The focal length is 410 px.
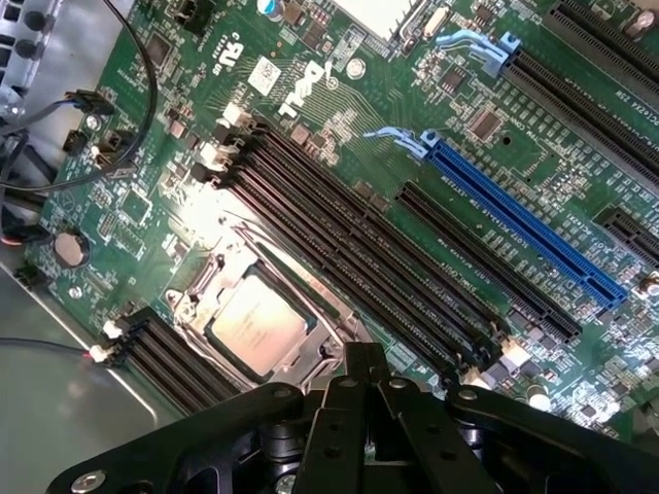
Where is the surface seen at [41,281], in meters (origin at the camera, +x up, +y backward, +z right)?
(-0.018, -0.243, -0.174)

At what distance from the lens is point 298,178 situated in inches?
7.20

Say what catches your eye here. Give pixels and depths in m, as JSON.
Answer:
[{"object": "green motherboard", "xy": [310, 114], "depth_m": 0.177}, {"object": "cpu", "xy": [258, 324], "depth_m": 0.199}, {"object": "small white sticker", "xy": [265, 75], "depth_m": 0.179}]

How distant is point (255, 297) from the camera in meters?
0.20

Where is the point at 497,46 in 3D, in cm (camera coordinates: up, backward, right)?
(7.1, -13.8, 5.8)

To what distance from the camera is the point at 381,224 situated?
173mm

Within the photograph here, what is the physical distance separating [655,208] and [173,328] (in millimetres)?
230

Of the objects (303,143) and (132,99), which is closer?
(303,143)

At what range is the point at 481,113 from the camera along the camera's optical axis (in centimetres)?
15.7

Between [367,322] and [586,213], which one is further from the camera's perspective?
[367,322]

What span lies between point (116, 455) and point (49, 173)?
0.23 metres

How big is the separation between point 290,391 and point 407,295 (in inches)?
3.43

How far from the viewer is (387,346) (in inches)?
7.44

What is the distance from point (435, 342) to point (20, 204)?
25.4cm

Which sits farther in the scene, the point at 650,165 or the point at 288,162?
the point at 288,162

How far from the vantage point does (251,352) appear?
20.4 cm

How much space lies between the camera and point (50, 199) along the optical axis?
9.17 inches

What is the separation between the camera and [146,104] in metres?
0.20
